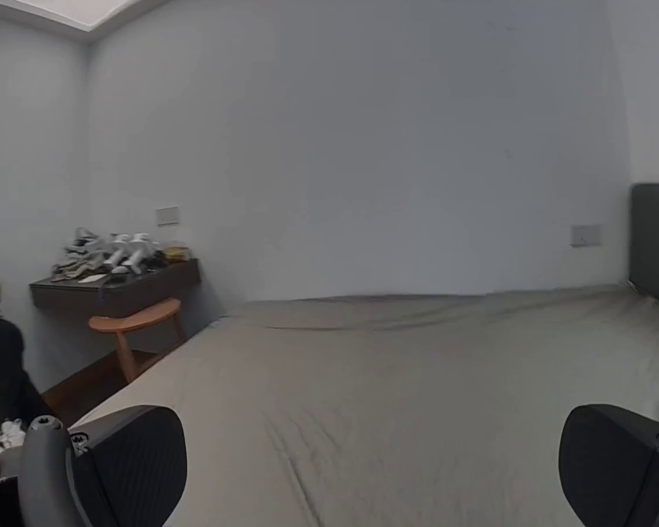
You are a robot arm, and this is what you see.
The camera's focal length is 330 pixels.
Prompt: How far are the spot at pixel 592,180 and the spot at pixel 642,125 from each other? (Unit: m) No need to be exact.
Response: 0.4 m

Prompt: camera to the spot at pixel 164,288 distance pls
(Unit: m) No need to be exact.
Response: 1.5 m

Prompt: As seen in the photo, which lies farther from the camera: the spot at pixel 300,500 or the spot at pixel 424,145?
Response: the spot at pixel 424,145

Prompt: Identify whichever of the spot at pixel 592,180 and the spot at pixel 197,213 lies farther from the camera.
Response: the spot at pixel 197,213

Prompt: What is the distance between the camera and the spot at pixel 642,125? (Unit: m) No need to be exact.
Response: 0.9 m

Prompt: Need depth of the spot at pixel 283,204 from the camera. (Unit: m) No need to be exact.
Response: 1.6 m

